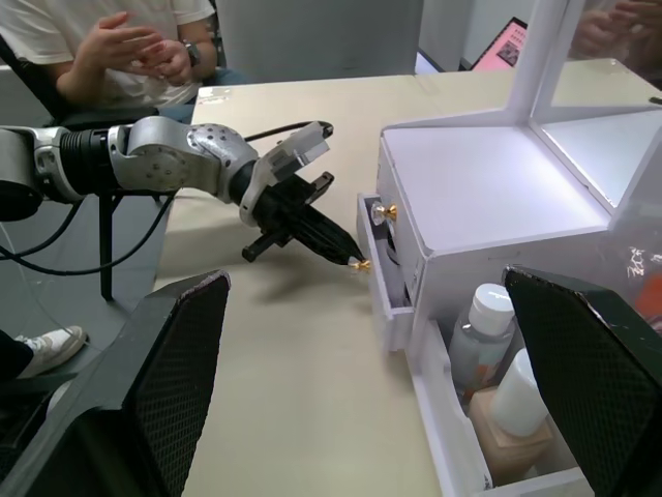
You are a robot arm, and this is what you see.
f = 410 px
How far from the camera would you say the surface at (321, 327) is in centimetres? -> The depth is 34 centimetres.
Determine whether the surface at (244, 314) or the surface at (498, 197) is closer to the camera. -> It's the surface at (498, 197).
Tell me the distance between the camera and the surface at (85, 33). Measure in centimetres. -> That's 91 centimetres.
Depth estimate for the surface at (544, 162), please. Measure in centimetres. -> It's roughly 31 centimetres from the lens.
Need depth of the surface at (281, 374) from the camera. Measure in centimetres. -> Approximately 31 centimetres.
The surface at (281, 374) and the surface at (85, 33): distance in centimetres? -> They're about 98 centimetres apart.
Tell me the distance between the camera and the surface at (427, 286). Measure in centimetres. -> The depth is 25 centimetres.
